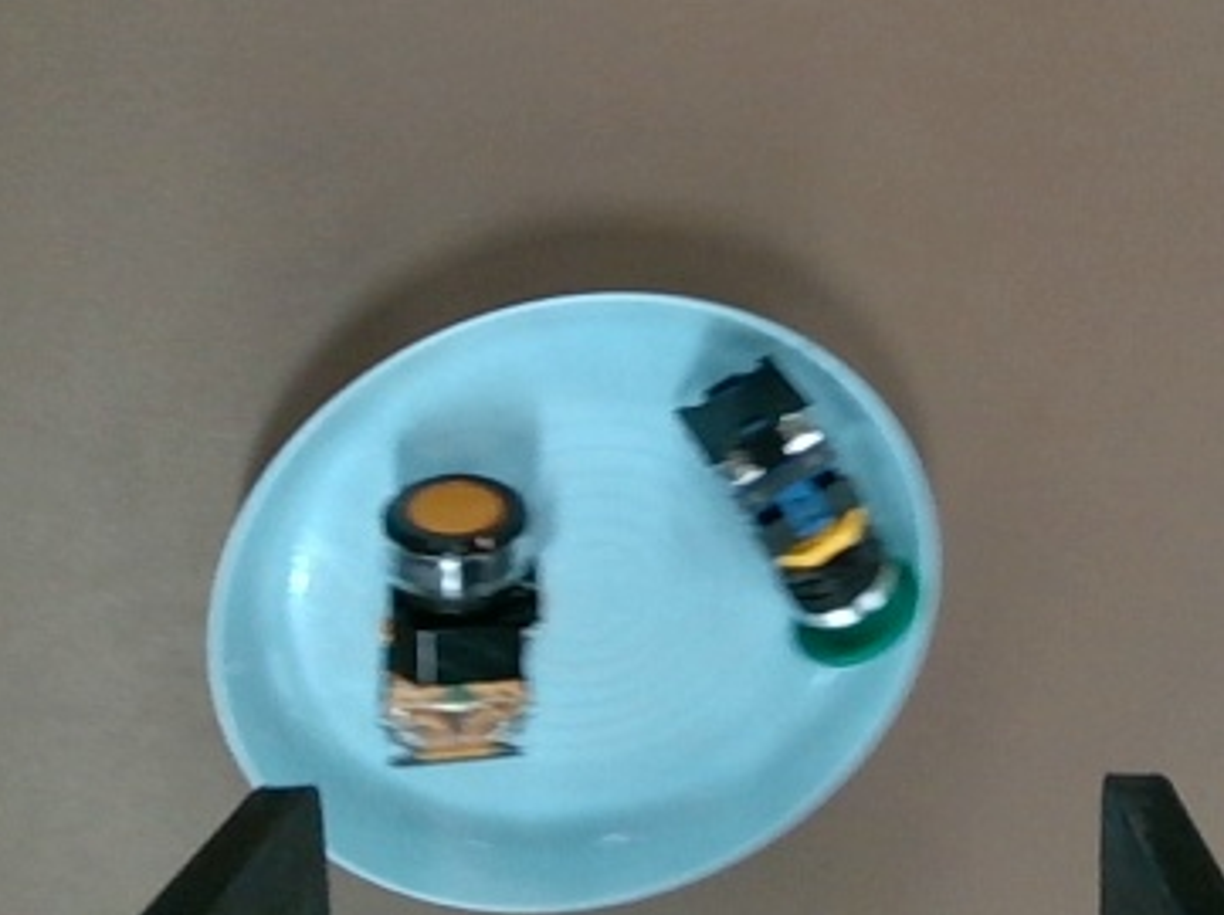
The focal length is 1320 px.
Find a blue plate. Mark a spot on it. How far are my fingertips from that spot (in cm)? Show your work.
Where the fingertips would meet: pixel (721, 806), depth ≈ 16.4 cm
Blue plate: pixel (683, 737), depth ≈ 37.9 cm
Ahead = object depth - fingertip depth = 37.9 - 16.4 = 21.5 cm
Right of the fingertips ≈ -2.5 cm
Down from the fingertips ≈ 6.1 cm
Straight-line distance = √(ahead² + right² + down²) = √(21.5² + (-2.5)² + 6.1²) = 22.5 cm
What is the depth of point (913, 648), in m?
0.369
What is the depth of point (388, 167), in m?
0.298
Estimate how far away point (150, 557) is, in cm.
31.5
